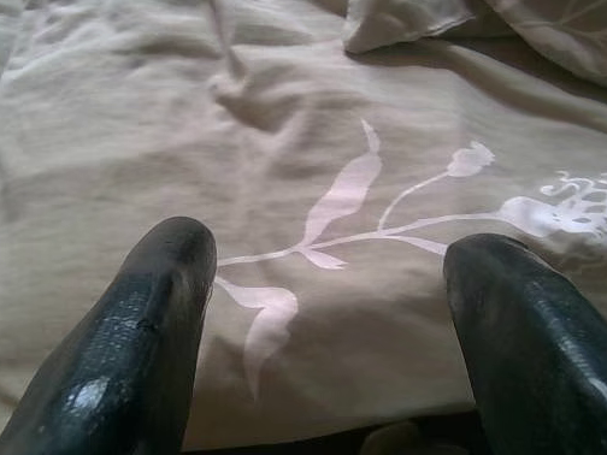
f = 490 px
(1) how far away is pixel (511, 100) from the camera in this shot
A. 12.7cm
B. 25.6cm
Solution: B.
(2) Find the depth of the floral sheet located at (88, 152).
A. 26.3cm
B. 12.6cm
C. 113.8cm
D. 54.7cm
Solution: A.
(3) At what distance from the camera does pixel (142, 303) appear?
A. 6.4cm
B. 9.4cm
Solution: A.
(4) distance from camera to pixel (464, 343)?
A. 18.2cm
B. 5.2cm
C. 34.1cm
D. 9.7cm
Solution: D.
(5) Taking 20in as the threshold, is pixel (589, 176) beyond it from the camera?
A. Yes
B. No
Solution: B.
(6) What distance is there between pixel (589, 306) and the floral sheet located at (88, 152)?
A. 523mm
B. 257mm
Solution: B.
